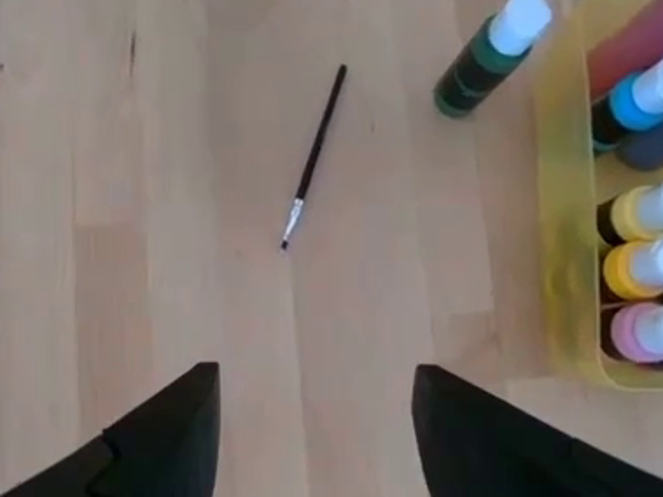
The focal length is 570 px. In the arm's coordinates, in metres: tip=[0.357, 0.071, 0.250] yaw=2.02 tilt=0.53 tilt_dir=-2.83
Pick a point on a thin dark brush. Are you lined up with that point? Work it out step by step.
Thin dark brush: pixel (314, 154)
Spot straight below the gripper: (255, 387)
Offset right in the picture ~ 0.039 m
Offset up in the picture ~ 0.158 m
Picture right, in the arm's axes = (cos(yaw), sin(yaw)) = (cos(2.02), sin(2.02)) = (-0.434, 0.901)
Picture up, in the arm's axes = (-sin(yaw), cos(yaw)) = (-0.901, -0.434)
Move = offset right * picture right + offset up * picture up = 0.039 * (-0.434, 0.901) + 0.158 * (-0.901, -0.434) = (-0.159, -0.033) m
Goal = tip + move = (0.357, 0.071) + (-0.159, -0.033) = (0.198, 0.038) m
Length of the move = sqrt((-0.159)**2 + (-0.033)**2) = 0.162 m
Lined up (within 0.02 m)? 0.162 >= 0.02, so no
